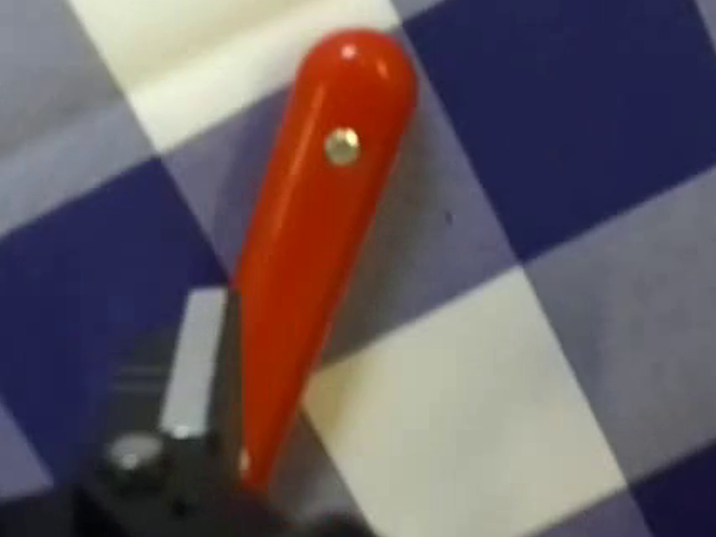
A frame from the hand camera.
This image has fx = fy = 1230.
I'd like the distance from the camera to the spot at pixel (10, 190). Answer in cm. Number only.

18.0

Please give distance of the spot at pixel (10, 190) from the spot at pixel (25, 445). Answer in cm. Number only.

4.2

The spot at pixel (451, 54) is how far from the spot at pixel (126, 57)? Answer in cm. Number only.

4.7

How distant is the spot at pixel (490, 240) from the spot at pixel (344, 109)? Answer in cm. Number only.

3.5

